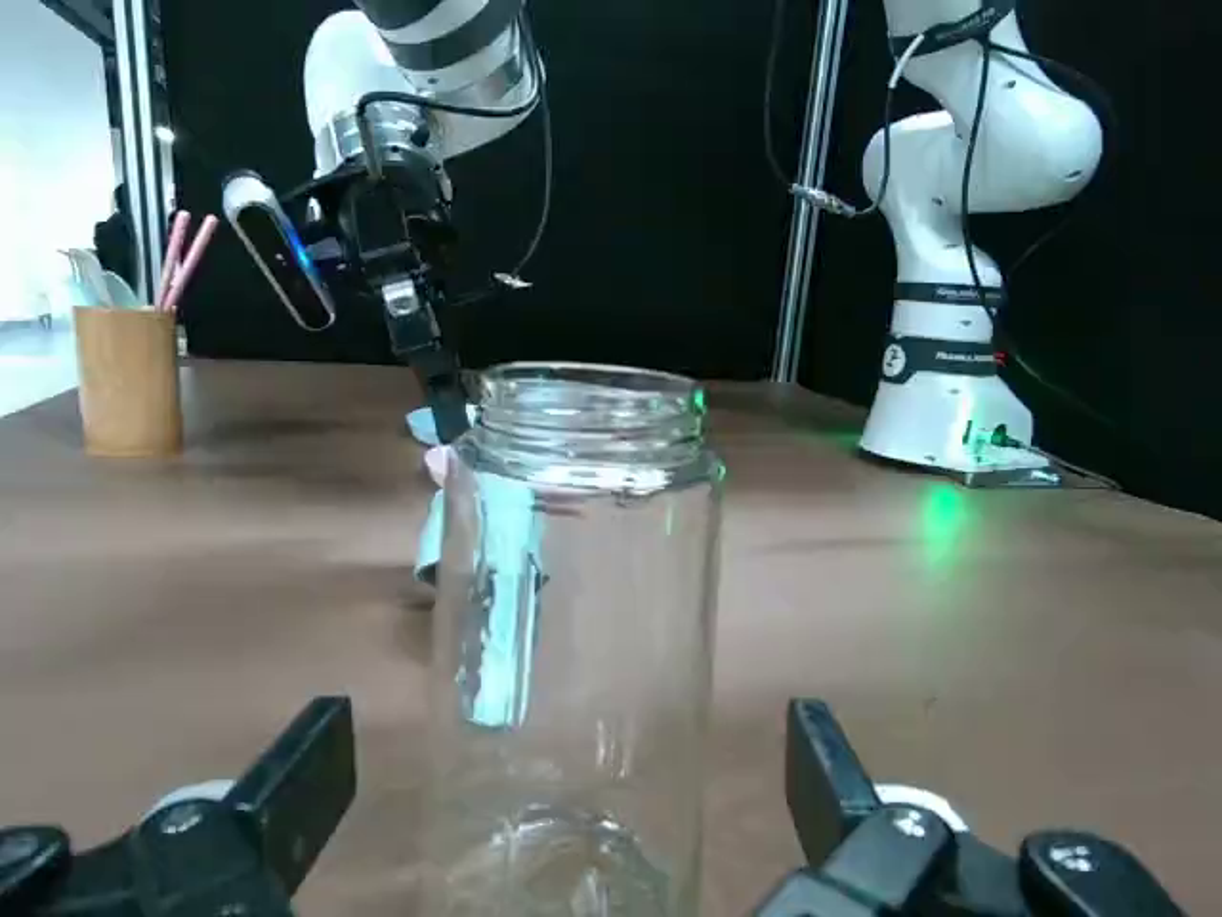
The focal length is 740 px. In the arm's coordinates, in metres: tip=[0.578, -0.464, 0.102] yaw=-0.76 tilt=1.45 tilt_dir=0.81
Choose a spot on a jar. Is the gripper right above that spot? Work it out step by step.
Jar: at (585, 633)
Where the gripper would land: (575, 709)
Offset right in the image ≈ 0.001 m
Offset up in the image ≈ -0.004 m
Image right, in the arm's axes = (cos(yaw), sin(yaw)) = (cos(-0.76), sin(-0.76)) = (0.725, -0.689)
Image up, in the arm's axes = (-sin(yaw), cos(yaw)) = (0.689, 0.725)
Move = offset right × image right + offset up × image up = 0.001 × (0.725, -0.689) + (-0.004) × (0.689, 0.725) = (-0.002, -0.004) m
Target = tip + move = (0.578, -0.464) + (-0.002, -0.004) = (0.576, -0.468) m
Distance to move = √((-0.002)² + (-0.004)²) = 0.004 m
Lined up (within 0.02 m)? 0.004 < 0.02, so yes
